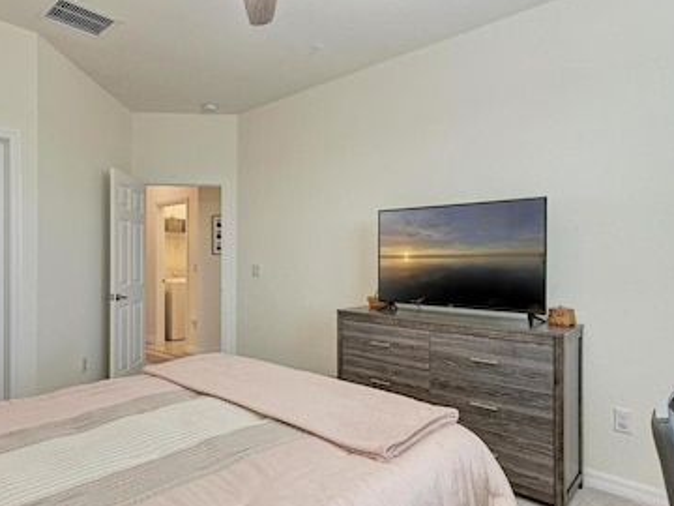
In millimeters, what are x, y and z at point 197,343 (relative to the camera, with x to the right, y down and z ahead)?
(-1800, 1179, 6327)

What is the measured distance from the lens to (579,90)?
268 centimetres

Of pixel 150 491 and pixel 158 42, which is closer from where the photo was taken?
pixel 150 491

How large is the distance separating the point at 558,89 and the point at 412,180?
107 cm

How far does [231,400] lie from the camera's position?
5.79ft

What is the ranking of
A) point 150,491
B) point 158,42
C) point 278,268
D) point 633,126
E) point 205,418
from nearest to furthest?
point 150,491, point 205,418, point 633,126, point 158,42, point 278,268

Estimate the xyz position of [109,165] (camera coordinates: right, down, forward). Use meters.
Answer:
(-1.98, -0.75, 4.29)

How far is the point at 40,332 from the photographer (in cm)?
332

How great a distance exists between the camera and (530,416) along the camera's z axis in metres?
2.38

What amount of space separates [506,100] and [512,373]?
64.0 inches

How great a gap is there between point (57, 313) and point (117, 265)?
0.66m

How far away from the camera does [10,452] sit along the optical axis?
1337 millimetres

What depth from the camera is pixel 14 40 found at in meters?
3.12

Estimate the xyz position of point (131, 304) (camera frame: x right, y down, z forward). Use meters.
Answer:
(-1.83, 0.46, 4.39)

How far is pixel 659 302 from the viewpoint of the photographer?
2417mm

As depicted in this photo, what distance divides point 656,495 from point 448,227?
5.64 ft

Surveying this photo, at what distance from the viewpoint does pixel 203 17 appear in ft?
9.70

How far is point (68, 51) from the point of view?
3464mm

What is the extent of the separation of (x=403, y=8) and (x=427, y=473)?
8.26 ft

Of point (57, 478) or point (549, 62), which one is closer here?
point (57, 478)

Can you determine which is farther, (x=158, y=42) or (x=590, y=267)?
(x=158, y=42)

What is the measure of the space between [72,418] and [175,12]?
234 centimetres

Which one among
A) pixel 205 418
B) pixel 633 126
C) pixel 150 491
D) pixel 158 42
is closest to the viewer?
pixel 150 491
